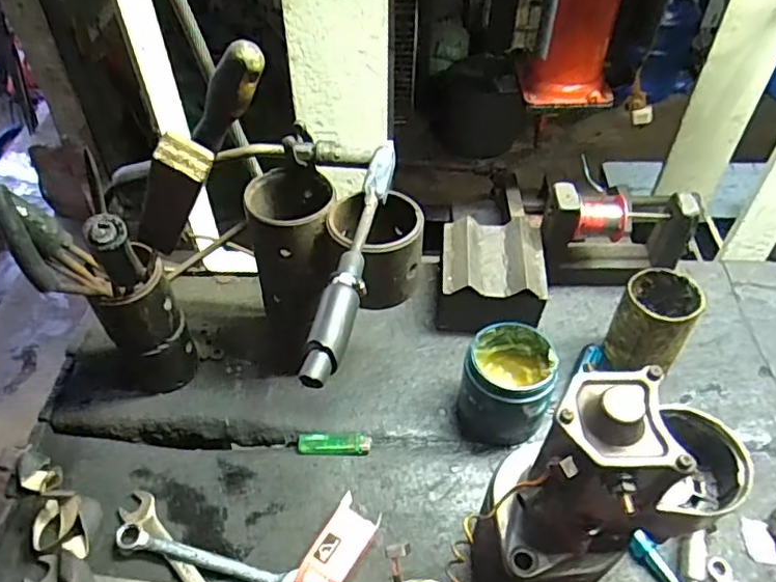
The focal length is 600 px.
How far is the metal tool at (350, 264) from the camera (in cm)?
51.2
